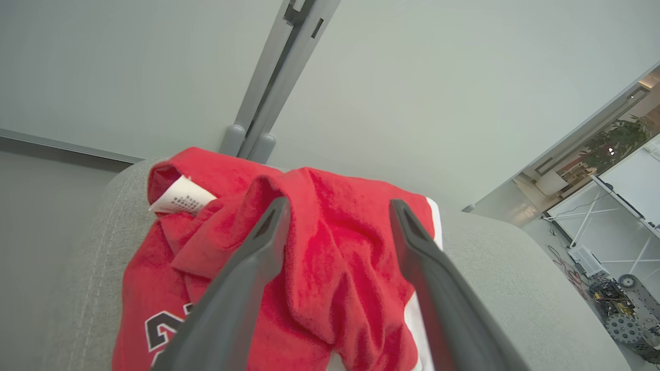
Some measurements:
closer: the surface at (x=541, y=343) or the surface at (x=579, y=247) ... the surface at (x=541, y=343)
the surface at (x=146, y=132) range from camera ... 51.4 centimetres
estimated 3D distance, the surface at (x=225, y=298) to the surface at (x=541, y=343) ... 51.4 centimetres
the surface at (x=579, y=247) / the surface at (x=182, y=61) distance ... 371.2 centimetres
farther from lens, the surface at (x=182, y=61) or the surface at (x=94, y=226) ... the surface at (x=182, y=61)
